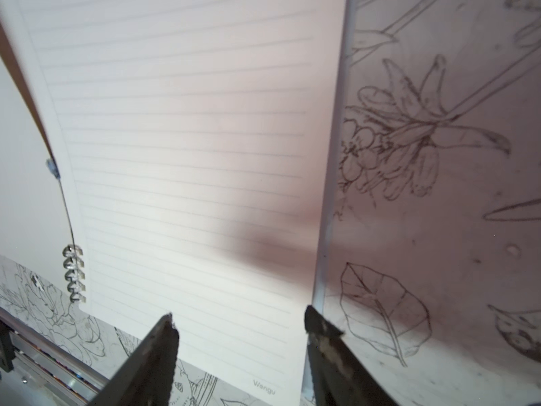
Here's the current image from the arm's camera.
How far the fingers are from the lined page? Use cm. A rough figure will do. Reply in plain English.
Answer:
The fingertips are 11 centimetres from the lined page.
